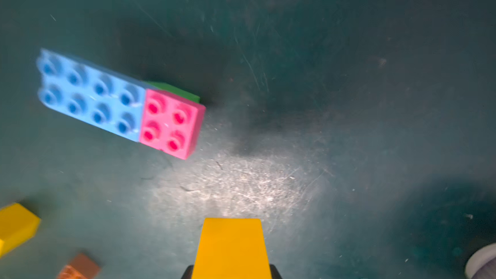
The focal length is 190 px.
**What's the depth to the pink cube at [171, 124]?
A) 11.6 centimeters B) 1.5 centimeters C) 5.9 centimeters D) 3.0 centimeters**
A

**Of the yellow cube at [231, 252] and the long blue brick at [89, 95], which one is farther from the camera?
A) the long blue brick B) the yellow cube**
A

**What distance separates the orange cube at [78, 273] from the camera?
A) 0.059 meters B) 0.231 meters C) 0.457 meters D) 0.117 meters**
B

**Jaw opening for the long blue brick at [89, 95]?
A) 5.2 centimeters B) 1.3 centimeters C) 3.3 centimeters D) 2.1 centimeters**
C

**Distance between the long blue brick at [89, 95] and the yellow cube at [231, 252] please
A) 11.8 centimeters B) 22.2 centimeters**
A

